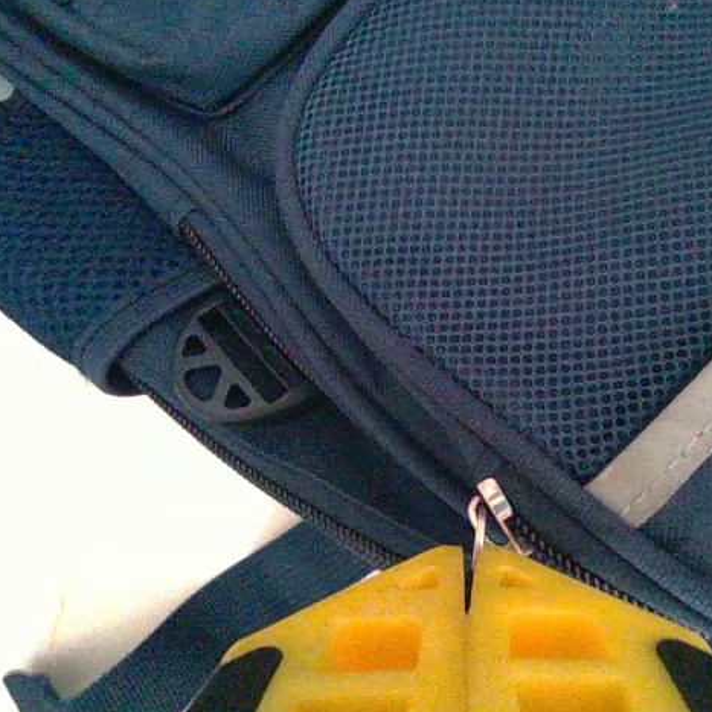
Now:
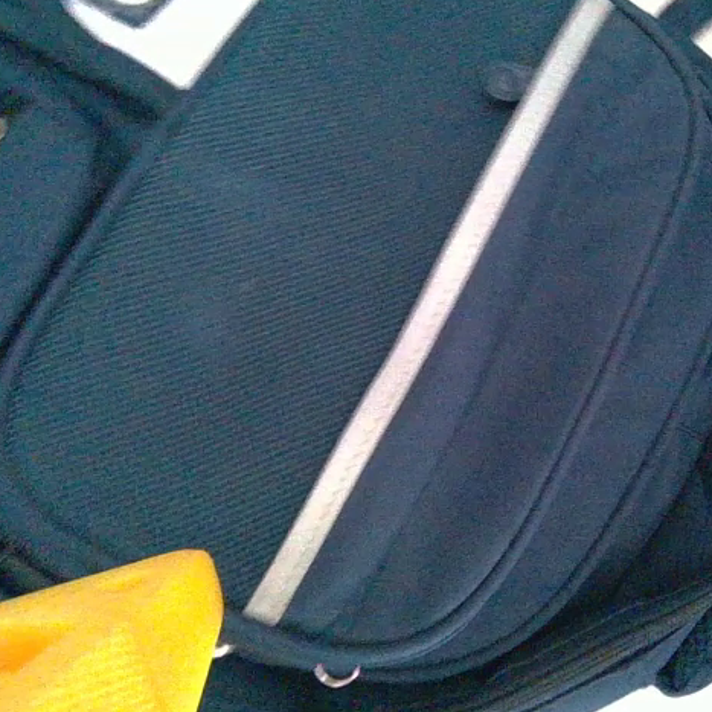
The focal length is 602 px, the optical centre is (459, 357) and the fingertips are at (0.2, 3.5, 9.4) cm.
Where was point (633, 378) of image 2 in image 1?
out of view
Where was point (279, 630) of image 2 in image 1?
[642, 541]
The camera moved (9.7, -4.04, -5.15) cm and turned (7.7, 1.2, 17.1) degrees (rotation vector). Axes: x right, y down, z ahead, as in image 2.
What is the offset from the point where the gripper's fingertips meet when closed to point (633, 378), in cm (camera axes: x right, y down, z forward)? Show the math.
Match in image 1: out of view, so can't triangulate
Depth by eye ≈ 19.7 cm
Right of the camera = (x - centre x) * depth / focal length = (633 - 459) * 19.7 / 602 = 5.7 cm
Down from the camera = (y - centre y) * depth / focal length = (378 - 357) * 19.7 / 602 = 0.7 cm
From the fingertips = (right, down, depth) - fingertips = (5.7, 0.7, 19.7) - (0.2, 3.5, 9.4) = (5.5, -2.8, 10.3) cm
Is that point where the fingertips would close? no
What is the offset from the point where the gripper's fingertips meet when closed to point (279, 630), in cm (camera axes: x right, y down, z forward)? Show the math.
Match in image 1: (642, 541)
Lens distortion: small
Without the rotation = (642, 541) rotated by (-7.7, -1.2, -17.1) degrees = (696, 567)
Disparity in x = 696 - 279 = 417 px
Pixels from centre = 696 - 459 = 237 px
Depth = (focal length * move right - pixels from centre * move ahead) / disparity = (602 * 9.7 - 237 * (-5.15)) / 417 = (5839.4 - (-1220.55)) / 417 = 7059.95 / 417 = 16.9 cm
Right of the camera = (x - centre x) * depth / focal length = (279 - 459) * 16.9 / 602 = -5.1 cm
Down from the camera = (y - centre y) * depth / focal length = (630 - 357) * 16.9 / 602 = 7.7 cm
From the fingertips = (right, down, depth) - fingertips = (-5.1, 7.7, 16.9) - (0.2, 3.5, 9.4) = (-5.3, 4.2, 7.5) cm
Is that point where the fingertips would close? no
